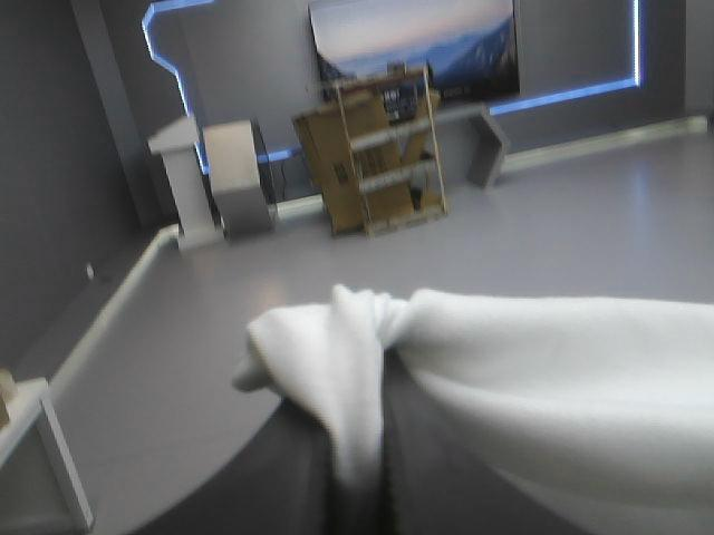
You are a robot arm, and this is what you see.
sensor-to-point (23, 392) distance = 2.0 m.
distance from point (69, 509) to point (165, 108) = 4.5 m.
closer to camera (point (69, 509) vs point (165, 108)) = Point (69, 509).
point (573, 278) or point (70, 143) nearer camera = Point (573, 278).
distance camera to point (30, 42) = 4.3 m.
point (31, 149) distance to camera = 4.1 m.
spatial distance point (573, 278) to point (30, 42) = 4.3 m.
Distance (point (70, 143), point (31, 149)) = 0.8 m.
